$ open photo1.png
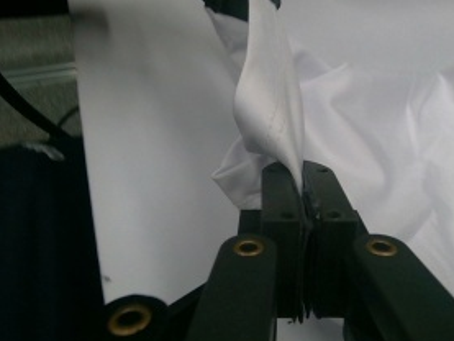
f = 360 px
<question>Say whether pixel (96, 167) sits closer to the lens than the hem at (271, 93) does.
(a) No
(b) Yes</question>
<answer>(a) No</answer>
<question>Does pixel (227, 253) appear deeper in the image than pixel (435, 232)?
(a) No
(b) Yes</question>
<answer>(a) No</answer>
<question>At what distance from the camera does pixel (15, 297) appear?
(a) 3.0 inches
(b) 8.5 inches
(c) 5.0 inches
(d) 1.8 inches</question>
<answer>(b) 8.5 inches</answer>
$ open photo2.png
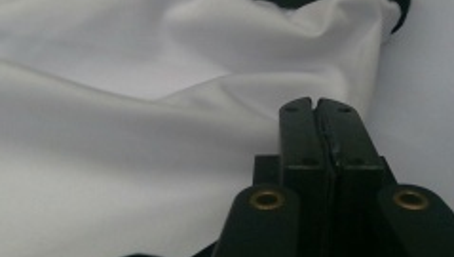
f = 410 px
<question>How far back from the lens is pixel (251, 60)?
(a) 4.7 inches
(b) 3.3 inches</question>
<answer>(a) 4.7 inches</answer>
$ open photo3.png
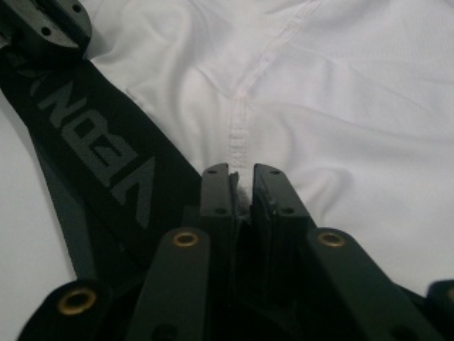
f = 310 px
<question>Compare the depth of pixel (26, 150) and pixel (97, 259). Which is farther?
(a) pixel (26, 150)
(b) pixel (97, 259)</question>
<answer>(a) pixel (26, 150)</answer>
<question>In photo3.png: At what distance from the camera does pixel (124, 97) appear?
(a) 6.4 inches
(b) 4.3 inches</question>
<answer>(b) 4.3 inches</answer>
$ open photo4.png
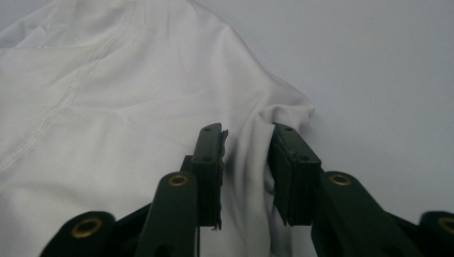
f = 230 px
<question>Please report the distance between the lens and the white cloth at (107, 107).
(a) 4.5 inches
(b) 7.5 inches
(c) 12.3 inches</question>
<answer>(a) 4.5 inches</answer>
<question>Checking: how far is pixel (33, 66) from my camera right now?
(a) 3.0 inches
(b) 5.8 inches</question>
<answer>(b) 5.8 inches</answer>
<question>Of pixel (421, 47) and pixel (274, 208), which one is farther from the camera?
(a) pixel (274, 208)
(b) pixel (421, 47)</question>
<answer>(b) pixel (421, 47)</answer>
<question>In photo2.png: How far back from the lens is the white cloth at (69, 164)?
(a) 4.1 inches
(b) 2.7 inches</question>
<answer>(a) 4.1 inches</answer>
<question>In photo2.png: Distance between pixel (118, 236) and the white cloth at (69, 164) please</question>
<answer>0.8 inches</answer>
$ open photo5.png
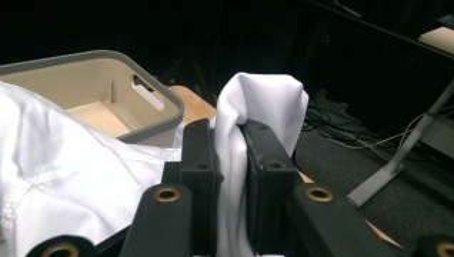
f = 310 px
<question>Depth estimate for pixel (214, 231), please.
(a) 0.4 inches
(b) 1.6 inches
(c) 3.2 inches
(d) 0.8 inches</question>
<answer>(c) 3.2 inches</answer>
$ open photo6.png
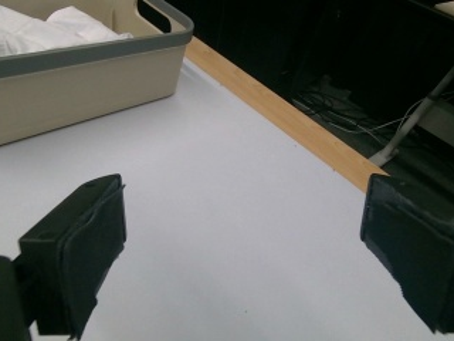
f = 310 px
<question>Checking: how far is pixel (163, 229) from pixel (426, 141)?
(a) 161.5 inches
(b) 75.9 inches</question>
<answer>(b) 75.9 inches</answer>
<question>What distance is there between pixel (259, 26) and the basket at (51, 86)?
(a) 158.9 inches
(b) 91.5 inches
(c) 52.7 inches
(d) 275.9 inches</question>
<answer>(c) 52.7 inches</answer>
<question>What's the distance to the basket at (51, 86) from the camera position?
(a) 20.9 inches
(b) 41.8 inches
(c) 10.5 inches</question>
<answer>(c) 10.5 inches</answer>
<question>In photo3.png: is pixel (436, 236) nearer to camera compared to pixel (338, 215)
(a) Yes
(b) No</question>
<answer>(b) No</answer>
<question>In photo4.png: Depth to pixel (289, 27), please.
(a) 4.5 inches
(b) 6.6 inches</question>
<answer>(b) 6.6 inches</answer>
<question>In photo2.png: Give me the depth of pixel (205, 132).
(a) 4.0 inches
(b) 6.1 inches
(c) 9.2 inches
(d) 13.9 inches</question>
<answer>(a) 4.0 inches</answer>
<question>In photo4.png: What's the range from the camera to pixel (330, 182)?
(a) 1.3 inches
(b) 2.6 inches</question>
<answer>(b) 2.6 inches</answer>
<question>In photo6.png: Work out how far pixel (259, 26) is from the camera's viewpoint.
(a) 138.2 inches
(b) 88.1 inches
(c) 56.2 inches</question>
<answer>(c) 56.2 inches</answer>
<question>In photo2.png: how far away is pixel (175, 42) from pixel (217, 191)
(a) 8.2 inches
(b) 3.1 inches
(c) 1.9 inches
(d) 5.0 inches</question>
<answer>(c) 1.9 inches</answer>
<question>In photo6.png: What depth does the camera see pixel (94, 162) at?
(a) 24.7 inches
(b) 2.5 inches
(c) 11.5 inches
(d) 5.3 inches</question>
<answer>(c) 11.5 inches</answer>
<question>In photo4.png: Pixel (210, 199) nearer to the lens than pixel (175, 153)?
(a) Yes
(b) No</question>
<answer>(a) Yes</answer>
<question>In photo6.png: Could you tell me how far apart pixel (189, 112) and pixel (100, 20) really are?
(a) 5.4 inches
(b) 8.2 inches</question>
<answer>(b) 8.2 inches</answer>
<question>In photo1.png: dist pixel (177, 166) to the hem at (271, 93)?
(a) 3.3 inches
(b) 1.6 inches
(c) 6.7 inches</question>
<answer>(a) 3.3 inches</answer>
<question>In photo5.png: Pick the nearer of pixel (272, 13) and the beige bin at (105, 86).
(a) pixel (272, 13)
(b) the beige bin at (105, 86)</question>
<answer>(b) the beige bin at (105, 86)</answer>
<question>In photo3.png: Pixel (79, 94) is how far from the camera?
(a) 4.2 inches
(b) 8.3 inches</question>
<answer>(a) 4.2 inches</answer>
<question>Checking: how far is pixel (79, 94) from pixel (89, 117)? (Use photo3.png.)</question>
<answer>0.5 inches</answer>
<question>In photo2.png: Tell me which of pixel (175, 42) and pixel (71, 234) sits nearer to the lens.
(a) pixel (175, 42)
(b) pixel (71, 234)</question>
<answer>(b) pixel (71, 234)</answer>
